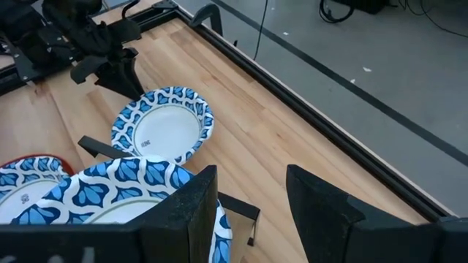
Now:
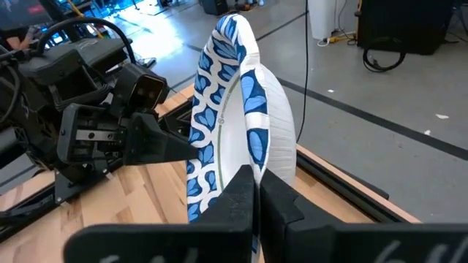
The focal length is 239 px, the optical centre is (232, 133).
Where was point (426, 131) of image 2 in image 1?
[352, 79]
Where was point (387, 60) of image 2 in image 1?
[338, 12]
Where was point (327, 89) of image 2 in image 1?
[283, 31]
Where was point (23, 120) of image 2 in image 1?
out of view
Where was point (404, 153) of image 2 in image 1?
[332, 95]
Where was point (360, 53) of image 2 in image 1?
[318, 1]
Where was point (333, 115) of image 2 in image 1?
[283, 56]
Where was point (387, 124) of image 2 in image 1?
[326, 70]
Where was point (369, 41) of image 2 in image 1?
out of view
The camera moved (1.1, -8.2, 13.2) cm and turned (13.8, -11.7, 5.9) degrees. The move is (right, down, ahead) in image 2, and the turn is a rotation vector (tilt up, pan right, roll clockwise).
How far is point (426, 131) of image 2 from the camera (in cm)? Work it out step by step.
In image 1: (352, 79)
Lens distortion: small
With the camera's turn undone = (352, 79) rotated by (-13.8, 11.7, -5.9) degrees = (411, 119)
Disparity in x = 411 - 426 = -15 px
Pixels from centre = 411 - 232 = 179 px
Depth = (focal length * move right - pixels from centre * move ahead) / disparity = (239 * 1.1 - 179 * 13.2) / (-15) = (262.9 - 2362.8) / (-15) = -2099.9 / (-15) = 140.0 cm
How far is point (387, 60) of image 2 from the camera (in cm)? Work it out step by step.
In image 1: (338, 12)
Lens distortion: small
With the camera's turn undone = (338, 12) rotated by (-13.8, 11.7, -5.9) degrees = (378, 56)
Disparity in x = 378 - 387 = -9 px, too small to triangulate
Depth ≈ 196.8 cm
